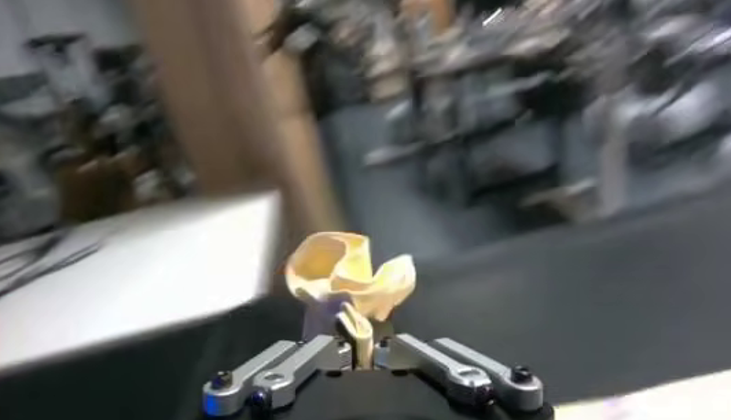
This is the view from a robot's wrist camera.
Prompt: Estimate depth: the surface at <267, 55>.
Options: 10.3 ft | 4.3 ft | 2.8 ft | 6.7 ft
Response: 4.3 ft

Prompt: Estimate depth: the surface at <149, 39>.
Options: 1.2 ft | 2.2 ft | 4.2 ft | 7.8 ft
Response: 4.2 ft

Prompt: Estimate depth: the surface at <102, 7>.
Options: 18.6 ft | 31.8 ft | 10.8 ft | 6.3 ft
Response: 18.6 ft

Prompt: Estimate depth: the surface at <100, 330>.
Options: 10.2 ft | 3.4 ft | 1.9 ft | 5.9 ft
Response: 1.9 ft

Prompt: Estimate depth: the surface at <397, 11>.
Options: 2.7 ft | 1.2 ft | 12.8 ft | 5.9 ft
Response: 12.8 ft

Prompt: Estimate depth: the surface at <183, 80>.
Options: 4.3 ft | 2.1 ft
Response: 4.3 ft

